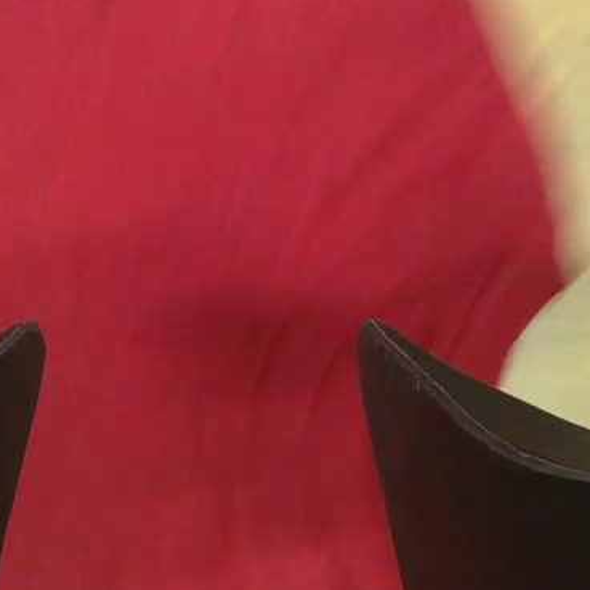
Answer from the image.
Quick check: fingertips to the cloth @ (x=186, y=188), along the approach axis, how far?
7.3 cm.
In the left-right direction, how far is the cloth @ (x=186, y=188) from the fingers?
Left: 0.5 cm.
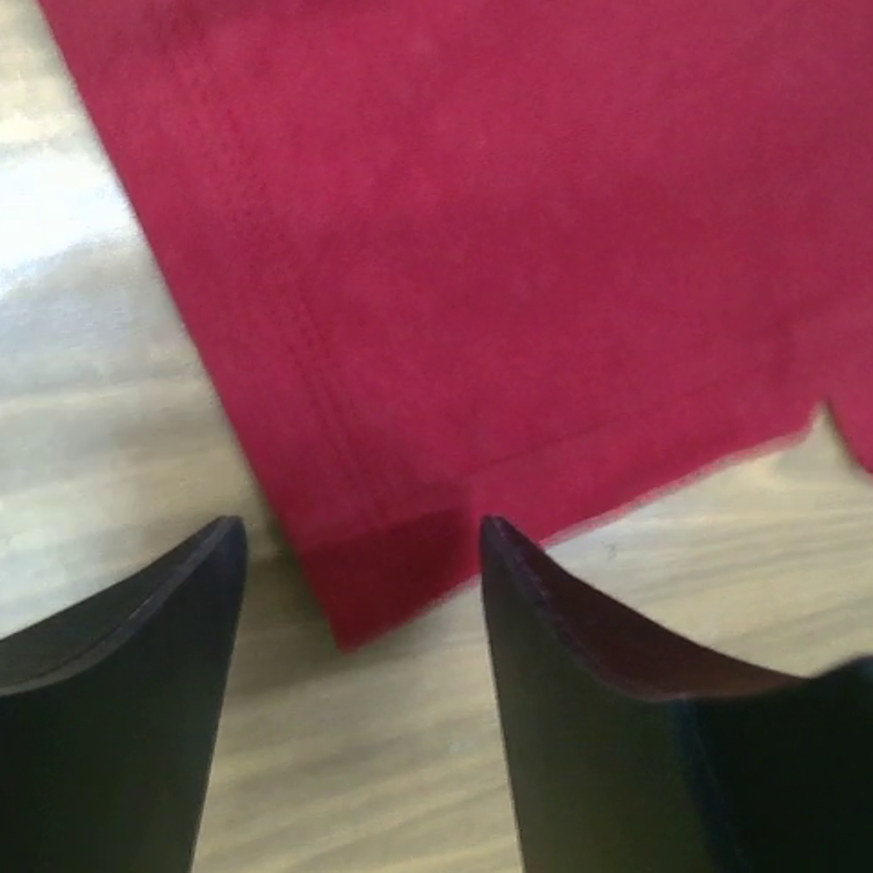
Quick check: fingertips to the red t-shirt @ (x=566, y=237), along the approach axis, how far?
5.3 cm.
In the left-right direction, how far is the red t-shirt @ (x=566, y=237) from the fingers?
Right: 4.5 cm.
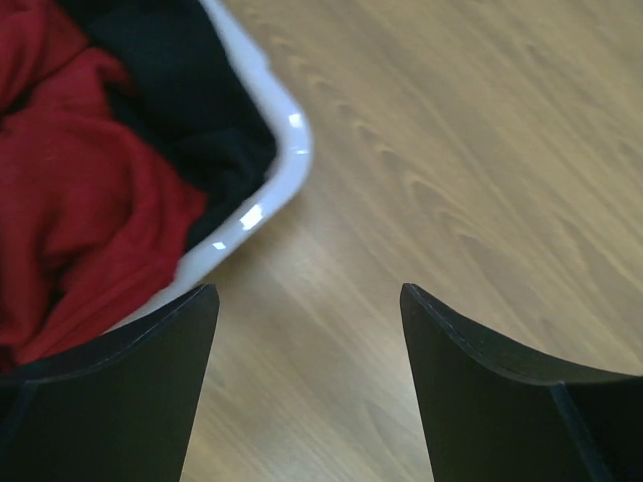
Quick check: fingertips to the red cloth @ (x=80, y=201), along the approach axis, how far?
3.9 cm.
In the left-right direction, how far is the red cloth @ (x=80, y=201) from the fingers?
Left: 9.7 cm.
